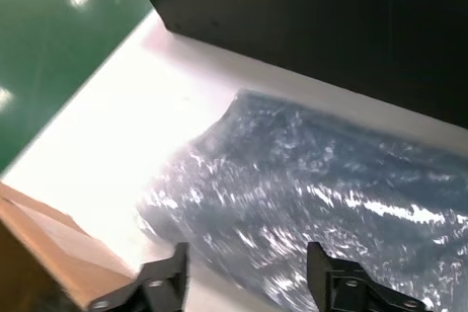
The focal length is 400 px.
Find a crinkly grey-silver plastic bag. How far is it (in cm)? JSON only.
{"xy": [282, 176], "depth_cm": 33.7}
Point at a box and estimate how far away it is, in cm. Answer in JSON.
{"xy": [7, 269], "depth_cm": 29.4}
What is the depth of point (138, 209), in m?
0.357
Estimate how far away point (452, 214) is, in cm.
28.6
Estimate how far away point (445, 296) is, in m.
0.259
